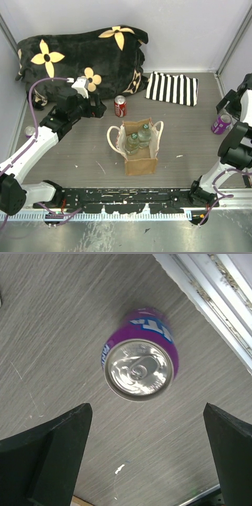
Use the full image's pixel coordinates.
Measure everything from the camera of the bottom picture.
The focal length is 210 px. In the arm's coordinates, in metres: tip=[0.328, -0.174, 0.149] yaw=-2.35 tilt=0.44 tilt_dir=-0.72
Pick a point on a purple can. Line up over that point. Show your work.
Purple can: at (138, 364)
Spot straight below the gripper: (148, 392)
Error right in the picture ≈ -0.007 m
Error up in the picture ≈ 0.025 m
Picture right, in the arm's axes = (cos(yaw), sin(yaw)) = (cos(-2.35), sin(-2.35)) = (-0.703, -0.711)
Picture up, in the arm's axes = (-sin(yaw), cos(yaw)) = (0.711, -0.703)
Move = error right × picture right + error up × picture up = -0.007 × (-0.703, -0.711) + 0.025 × (0.711, -0.703) = (0.023, -0.013) m
New position = tip + move = (0.328, -0.174) + (0.023, -0.013) = (0.351, -0.187) m
Length of the move = √(0.023² + (-0.013)²) = 0.026 m
Lined up to begin with (within 0.02 m)? 0.026 ≥ 0.02, so no
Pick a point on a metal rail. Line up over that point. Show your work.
Metal rail: at (247, 327)
Spot straight below the gripper: (148, 392)
Error right in the picture ≈ 0.134 m
Error up in the picture ≈ 0.027 m
Picture right, in the arm's axes = (cos(yaw), sin(yaw)) = (cos(-2.35), sin(-2.35)) = (-0.703, -0.711)
Picture up, in the arm's axes = (-sin(yaw), cos(yaw)) = (0.711, -0.703)
Move = error right × picture right + error up × picture up = 0.134 × (-0.703, -0.711) + 0.027 × (0.711, -0.703) = (-0.075, -0.114) m
New position = tip + move = (0.328, -0.174) + (-0.075, -0.114) = (0.253, -0.288) m
Length of the move = √((-0.075)² + (-0.114)²) = 0.136 m
Lined up to begin with (within 0.02 m)? 0.136 ≥ 0.02, so no
